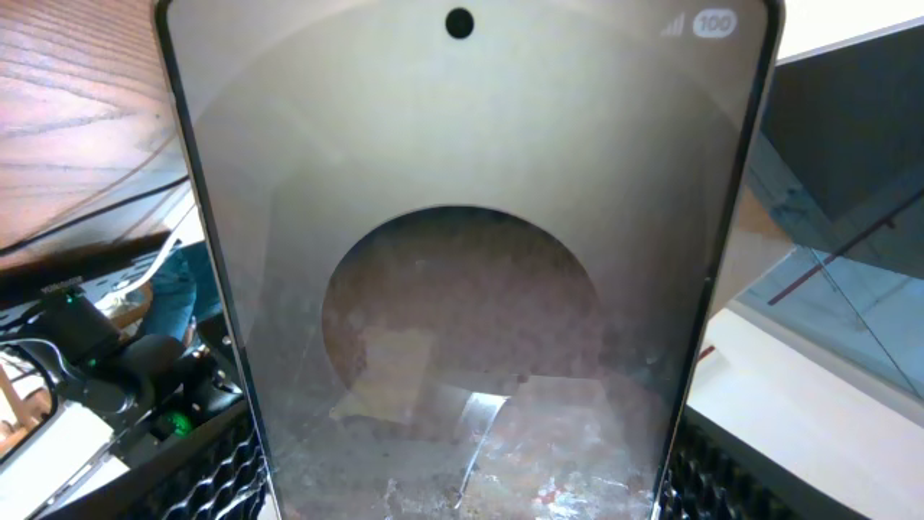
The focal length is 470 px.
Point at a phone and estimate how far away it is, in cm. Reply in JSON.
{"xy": [467, 156], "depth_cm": 6.7}
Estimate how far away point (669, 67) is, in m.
0.061
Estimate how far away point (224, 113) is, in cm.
6.5
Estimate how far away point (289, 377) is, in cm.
8.2
